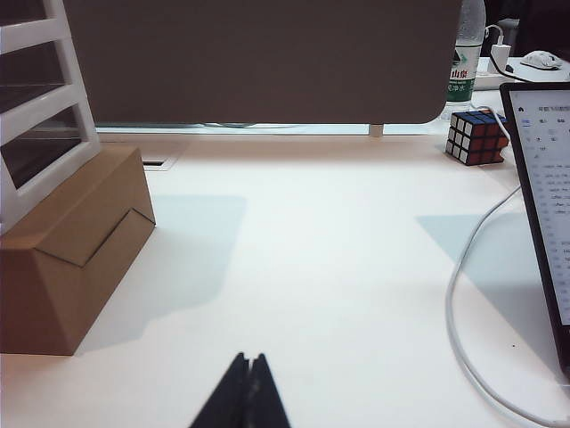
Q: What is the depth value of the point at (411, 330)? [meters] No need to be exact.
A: 0.31 meters
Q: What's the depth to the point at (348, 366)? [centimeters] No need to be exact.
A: 28 centimeters
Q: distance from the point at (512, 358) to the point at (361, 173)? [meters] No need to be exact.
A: 0.32 meters
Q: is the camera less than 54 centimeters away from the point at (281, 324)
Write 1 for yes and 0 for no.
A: 1
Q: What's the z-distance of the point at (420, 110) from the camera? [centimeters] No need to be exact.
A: 63 centimeters
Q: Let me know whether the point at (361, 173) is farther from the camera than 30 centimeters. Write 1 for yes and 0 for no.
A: 1
